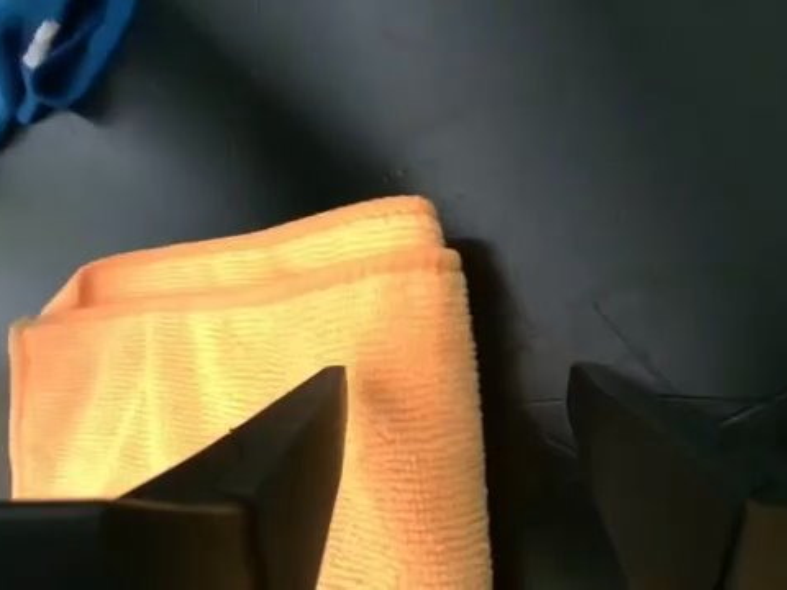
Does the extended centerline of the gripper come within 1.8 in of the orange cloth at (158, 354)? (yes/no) no
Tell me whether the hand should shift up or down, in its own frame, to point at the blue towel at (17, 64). up
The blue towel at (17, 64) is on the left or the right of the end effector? left
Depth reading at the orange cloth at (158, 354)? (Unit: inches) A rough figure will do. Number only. 6
